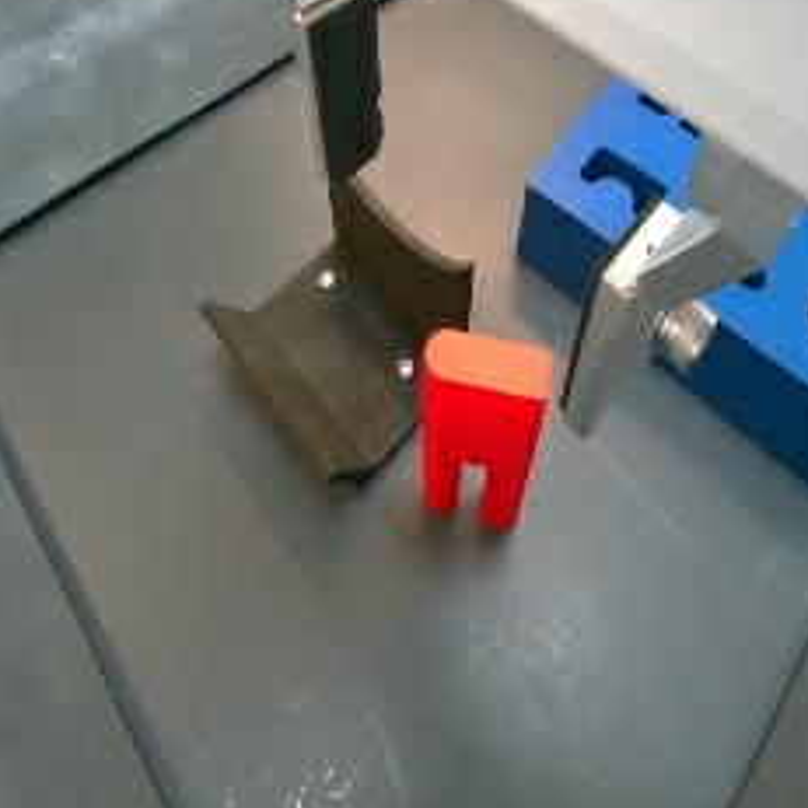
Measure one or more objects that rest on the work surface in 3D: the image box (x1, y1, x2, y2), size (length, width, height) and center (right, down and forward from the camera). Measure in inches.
- red plastic block: [423, 329, 553, 532]; [2.0, 0.8, 3.9]; [1.4, 0.4, 10.3] in

